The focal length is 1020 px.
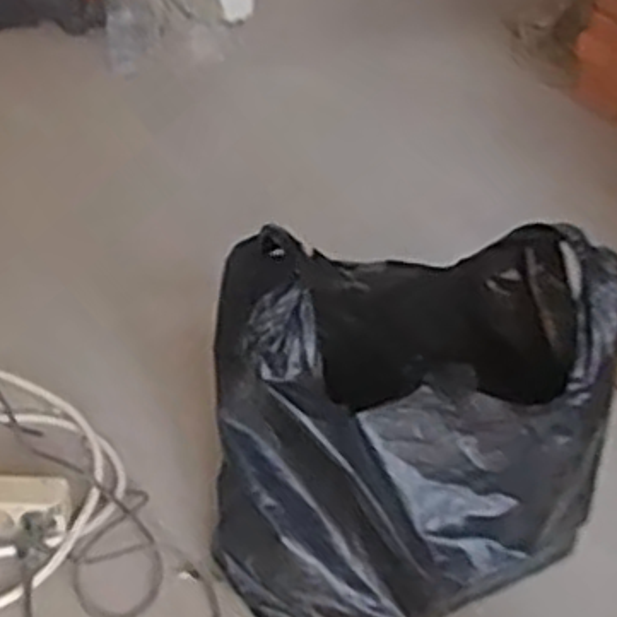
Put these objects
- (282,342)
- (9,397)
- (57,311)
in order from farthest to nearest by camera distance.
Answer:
(57,311), (9,397), (282,342)

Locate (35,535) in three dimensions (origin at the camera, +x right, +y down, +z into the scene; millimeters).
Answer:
(-281, 234, 1022)

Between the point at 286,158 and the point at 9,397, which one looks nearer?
the point at 9,397

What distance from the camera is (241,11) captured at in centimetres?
223.2

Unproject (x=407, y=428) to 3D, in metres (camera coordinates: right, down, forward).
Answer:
(0.093, 0.113, 0.952)

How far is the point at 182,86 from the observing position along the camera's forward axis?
2.176 m

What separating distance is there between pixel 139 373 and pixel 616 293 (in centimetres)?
68.9

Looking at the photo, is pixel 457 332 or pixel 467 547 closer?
pixel 467 547

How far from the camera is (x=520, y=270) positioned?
1010mm

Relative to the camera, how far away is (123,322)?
1462mm

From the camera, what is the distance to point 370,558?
0.971m

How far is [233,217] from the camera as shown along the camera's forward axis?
1.903 metres

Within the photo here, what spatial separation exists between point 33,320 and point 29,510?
50.5 centimetres

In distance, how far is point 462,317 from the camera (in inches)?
42.08

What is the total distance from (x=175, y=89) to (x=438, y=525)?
144.7 centimetres

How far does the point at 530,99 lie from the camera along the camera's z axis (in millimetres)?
2231

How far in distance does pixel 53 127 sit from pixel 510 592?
4.445 feet

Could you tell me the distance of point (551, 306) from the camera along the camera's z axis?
101.1 cm

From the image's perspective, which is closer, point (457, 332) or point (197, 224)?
point (457, 332)

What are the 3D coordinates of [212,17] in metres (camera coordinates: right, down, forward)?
(-0.205, -0.615, 2.214)

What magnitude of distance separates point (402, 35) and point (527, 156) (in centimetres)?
49.0

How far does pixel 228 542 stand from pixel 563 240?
43.4cm

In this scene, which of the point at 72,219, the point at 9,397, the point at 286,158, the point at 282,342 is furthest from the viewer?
the point at 286,158
